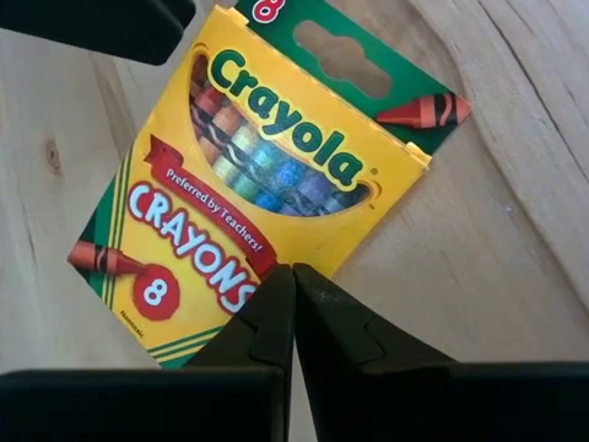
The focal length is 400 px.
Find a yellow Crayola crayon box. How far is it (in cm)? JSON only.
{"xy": [274, 160], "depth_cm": 10.8}
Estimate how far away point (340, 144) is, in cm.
10.2
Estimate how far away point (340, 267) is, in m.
0.11
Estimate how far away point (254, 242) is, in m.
0.11
